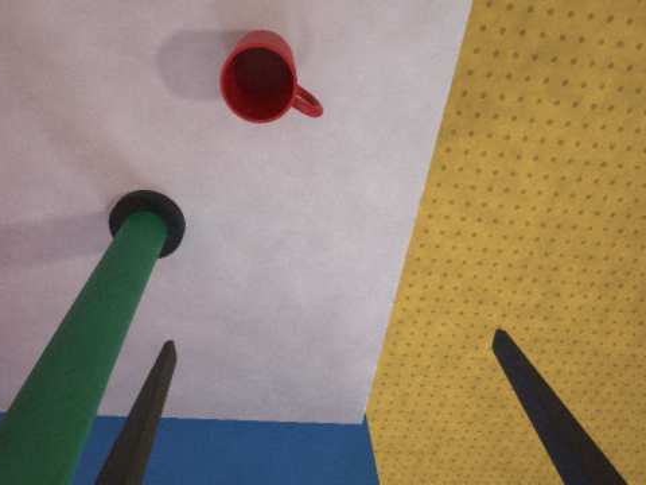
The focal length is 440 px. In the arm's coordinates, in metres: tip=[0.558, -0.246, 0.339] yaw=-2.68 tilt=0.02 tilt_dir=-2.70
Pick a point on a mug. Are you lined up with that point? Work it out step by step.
Mug: pixel (264, 80)
Where the gripper would land: (294, 77)
Offset right in the image ≈ -0.033 m
Offset up in the image ≈ -0.001 m
Image right, in the arm's axes = (cos(yaw), sin(yaw)) = (cos(-2.68), sin(-2.68)) = (-0.895, -0.445)
Image up, in the arm's axes = (-sin(yaw), cos(yaw)) = (0.445, -0.895)
Move = offset right · image right + offset up · image up = -0.033 · (-0.895, -0.445) + (-0.001) · (0.445, -0.895) = (0.029, 0.016) m
New position = tip + move = (0.558, -0.246) + (0.029, 0.016) = (0.587, -0.230) m
Length of the move = √(0.029² + 0.016²) = 0.033 m
Lined up (within 0.02 m)? 0.033 ≥ 0.02, so no
